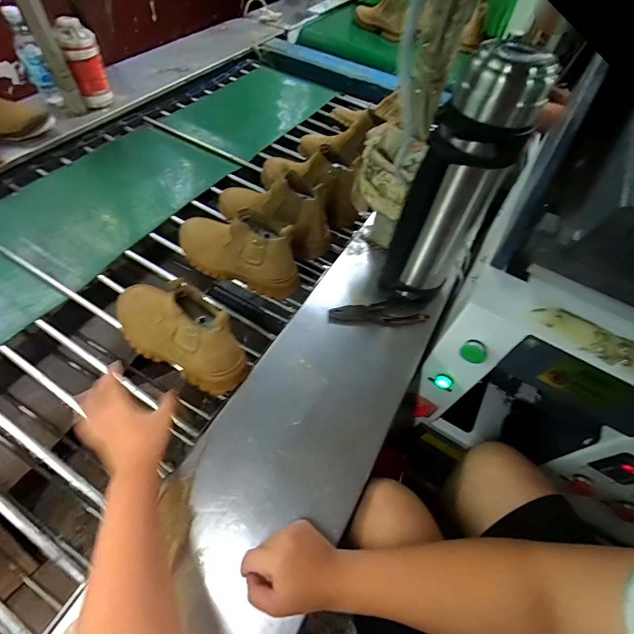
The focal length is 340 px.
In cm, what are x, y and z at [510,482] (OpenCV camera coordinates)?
(30.1, 25.9, 53.4)

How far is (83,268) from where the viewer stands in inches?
29.03

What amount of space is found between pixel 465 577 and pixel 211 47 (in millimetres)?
1774

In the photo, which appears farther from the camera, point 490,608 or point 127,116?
point 127,116

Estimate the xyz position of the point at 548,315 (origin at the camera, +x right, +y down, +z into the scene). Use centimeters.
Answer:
(34.5, -0.2, 51.1)

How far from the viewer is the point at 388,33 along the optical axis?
1.628 meters

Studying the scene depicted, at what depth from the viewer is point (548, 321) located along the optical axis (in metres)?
0.506

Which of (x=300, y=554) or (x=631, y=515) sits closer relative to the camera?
(x=300, y=554)

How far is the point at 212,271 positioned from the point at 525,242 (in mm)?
581

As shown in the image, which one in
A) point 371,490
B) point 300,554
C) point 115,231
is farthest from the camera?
point 115,231

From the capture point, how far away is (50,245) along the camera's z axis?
2.570 feet

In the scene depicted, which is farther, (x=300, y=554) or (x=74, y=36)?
(x=74, y=36)

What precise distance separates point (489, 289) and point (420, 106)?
30.6 cm

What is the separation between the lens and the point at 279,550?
38.7 cm

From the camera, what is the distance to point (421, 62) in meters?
0.491

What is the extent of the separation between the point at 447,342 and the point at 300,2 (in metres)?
2.604

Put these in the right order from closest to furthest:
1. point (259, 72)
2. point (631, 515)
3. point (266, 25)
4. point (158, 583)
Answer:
point (158, 583) → point (631, 515) → point (259, 72) → point (266, 25)

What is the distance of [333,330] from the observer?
641 mm

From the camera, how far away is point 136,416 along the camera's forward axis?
1.483 ft

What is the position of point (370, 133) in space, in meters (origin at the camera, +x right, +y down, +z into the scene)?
(0.095, -0.327, 0.609)

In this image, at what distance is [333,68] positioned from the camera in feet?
4.953

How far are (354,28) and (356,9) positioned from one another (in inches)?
2.89

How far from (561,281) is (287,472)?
0.512m
